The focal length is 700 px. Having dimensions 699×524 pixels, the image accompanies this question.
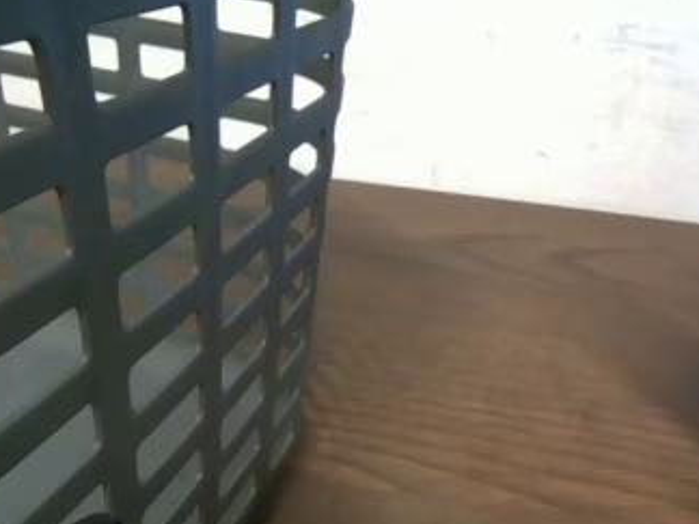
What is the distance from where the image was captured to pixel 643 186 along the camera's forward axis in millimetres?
578

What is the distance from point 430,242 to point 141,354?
0.393 m

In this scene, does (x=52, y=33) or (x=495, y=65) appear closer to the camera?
(x=52, y=33)

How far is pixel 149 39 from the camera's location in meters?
0.267

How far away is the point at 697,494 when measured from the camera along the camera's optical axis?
31.2 centimetres

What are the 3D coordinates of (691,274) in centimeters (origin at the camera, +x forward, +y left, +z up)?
(50.1, -26.0, -0.9)

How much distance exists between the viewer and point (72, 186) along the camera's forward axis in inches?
4.96

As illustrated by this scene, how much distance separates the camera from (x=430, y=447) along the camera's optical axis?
13.42 inches

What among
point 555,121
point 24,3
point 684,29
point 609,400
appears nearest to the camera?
point 24,3

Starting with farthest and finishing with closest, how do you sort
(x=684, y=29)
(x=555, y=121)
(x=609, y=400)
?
(x=555, y=121) → (x=684, y=29) → (x=609, y=400)

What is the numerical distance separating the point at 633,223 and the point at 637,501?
324 mm

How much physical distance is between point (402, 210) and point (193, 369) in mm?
415

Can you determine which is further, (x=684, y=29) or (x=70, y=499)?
(x=684, y=29)

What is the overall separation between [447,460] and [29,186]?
26.0 cm

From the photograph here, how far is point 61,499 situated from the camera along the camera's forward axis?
0.491 ft

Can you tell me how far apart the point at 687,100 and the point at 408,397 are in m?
0.354

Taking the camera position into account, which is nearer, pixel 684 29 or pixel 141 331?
pixel 141 331

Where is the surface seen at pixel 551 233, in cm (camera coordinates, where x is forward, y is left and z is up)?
(55.3, -16.4, 2.3)

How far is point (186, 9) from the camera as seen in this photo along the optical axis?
14.3 centimetres

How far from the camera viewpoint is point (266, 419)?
0.842 ft

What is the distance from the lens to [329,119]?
23.3cm

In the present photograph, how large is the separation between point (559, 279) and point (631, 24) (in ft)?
0.686

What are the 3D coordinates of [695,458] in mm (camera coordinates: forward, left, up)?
(332, -178, -101)
